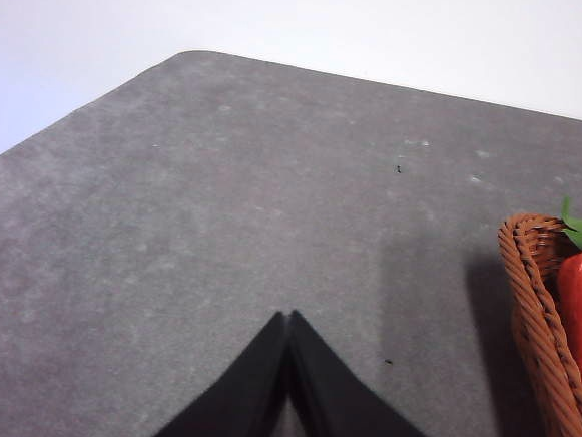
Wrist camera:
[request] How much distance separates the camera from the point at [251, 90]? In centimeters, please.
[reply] about 62.9cm
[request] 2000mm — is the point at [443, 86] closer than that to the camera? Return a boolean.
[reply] true
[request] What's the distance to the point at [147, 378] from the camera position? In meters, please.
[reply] about 0.243m
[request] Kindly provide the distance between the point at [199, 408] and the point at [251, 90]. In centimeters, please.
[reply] about 58.9cm
